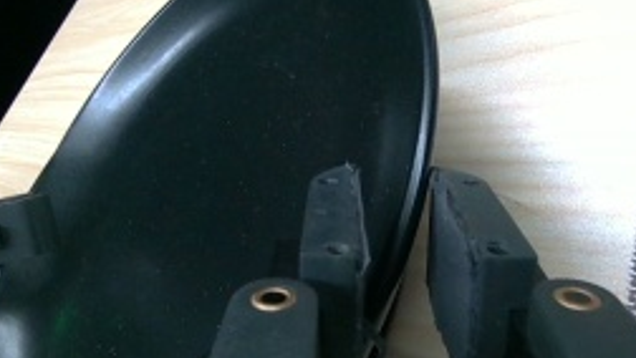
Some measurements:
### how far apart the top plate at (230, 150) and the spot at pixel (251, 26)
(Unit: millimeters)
Around 56 mm, point to point.

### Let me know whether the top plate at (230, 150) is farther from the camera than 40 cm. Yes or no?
No.

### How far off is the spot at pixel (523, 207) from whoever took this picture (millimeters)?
Estimated at 157 mm.

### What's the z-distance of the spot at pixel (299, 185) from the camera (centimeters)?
The camera is 19.3 cm from the spot at pixel (299, 185).

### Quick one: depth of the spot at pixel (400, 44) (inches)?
The depth is 6.3 in.

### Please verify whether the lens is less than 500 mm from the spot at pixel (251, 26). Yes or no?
Yes.

